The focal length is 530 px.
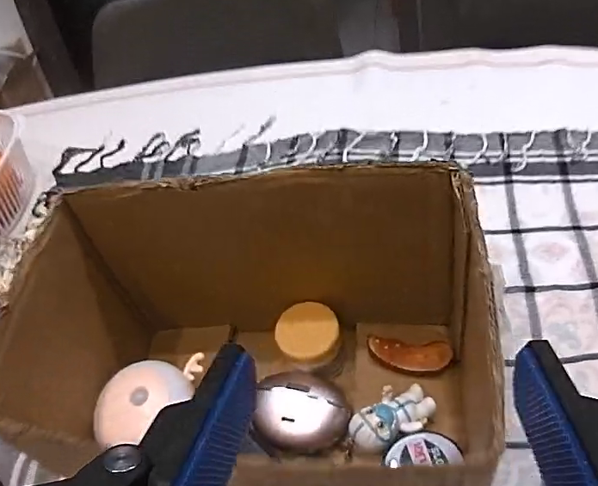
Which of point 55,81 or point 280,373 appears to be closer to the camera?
point 280,373

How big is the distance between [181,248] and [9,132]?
0.42m

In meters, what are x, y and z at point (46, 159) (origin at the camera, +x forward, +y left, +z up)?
(0.632, 0.332, 0.103)

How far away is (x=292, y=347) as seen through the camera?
12.59 inches

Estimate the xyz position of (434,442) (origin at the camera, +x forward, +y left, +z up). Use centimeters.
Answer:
(27.7, -7.3, -11.3)

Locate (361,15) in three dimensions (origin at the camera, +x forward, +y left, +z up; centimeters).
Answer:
(240.4, -28.2, 110.3)

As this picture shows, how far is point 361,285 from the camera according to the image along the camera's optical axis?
1.062 feet

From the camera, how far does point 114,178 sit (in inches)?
22.28

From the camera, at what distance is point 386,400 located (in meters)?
0.30

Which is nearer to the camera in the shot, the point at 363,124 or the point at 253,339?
the point at 253,339

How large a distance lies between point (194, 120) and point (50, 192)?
19.1cm

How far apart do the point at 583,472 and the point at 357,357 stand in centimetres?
27.4

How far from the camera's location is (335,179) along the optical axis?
263 mm

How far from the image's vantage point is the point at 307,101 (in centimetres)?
58.9

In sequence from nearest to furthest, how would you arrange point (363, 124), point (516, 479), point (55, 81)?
point (516, 479), point (363, 124), point (55, 81)

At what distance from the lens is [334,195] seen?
27.1cm

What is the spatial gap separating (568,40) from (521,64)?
0.385ft

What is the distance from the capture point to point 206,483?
0.09m

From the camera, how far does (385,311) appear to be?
1.120 feet

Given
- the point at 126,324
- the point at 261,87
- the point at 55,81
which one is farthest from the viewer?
the point at 55,81

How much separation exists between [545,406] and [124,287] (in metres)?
0.31

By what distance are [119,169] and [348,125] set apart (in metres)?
0.26

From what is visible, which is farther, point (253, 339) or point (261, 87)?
point (261, 87)
